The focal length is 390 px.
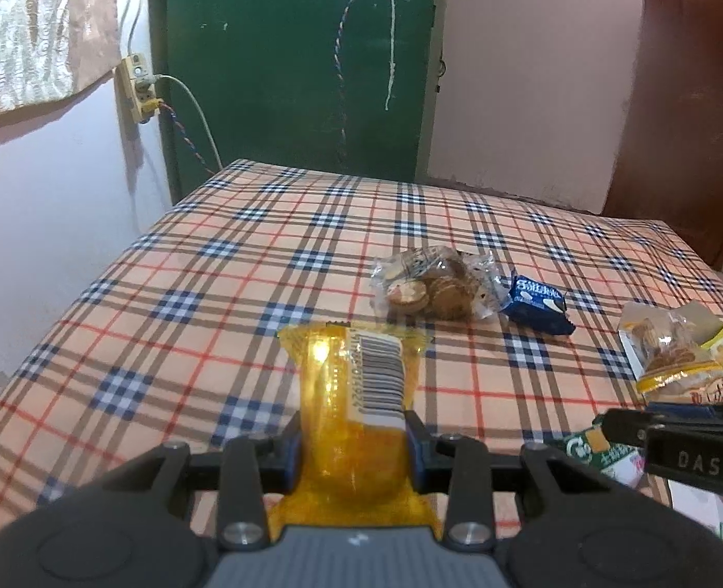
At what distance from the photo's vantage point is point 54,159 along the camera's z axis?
0.495 metres

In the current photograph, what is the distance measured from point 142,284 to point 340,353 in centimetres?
27.2

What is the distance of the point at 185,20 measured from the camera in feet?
2.069

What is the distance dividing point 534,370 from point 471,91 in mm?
1389

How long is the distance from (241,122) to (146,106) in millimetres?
216

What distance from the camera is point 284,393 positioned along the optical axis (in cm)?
24.6

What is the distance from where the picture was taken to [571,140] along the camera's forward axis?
136.0cm

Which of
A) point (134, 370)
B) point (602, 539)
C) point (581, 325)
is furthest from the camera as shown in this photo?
point (581, 325)

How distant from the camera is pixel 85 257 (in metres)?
0.629

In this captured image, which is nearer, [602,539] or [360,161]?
[602,539]

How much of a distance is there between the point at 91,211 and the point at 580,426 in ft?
2.773

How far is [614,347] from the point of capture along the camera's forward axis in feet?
1.011

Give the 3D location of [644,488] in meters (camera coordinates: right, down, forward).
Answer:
(0.194, 0.126, 0.184)

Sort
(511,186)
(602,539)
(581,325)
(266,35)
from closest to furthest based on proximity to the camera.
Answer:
(602,539), (581,325), (266,35), (511,186)

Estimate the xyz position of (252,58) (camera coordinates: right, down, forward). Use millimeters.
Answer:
(-221, -491, 670)

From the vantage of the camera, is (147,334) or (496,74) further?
(496,74)

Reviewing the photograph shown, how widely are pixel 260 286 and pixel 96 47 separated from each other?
65.2 centimetres

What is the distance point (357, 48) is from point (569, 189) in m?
1.256

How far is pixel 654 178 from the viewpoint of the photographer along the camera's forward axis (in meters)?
1.333

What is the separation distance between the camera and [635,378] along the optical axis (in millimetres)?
274

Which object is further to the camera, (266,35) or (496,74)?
(496,74)

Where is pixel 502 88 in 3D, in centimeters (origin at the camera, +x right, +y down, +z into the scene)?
(55.2, -82.0, 129.9)

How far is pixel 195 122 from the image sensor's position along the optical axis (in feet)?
2.516
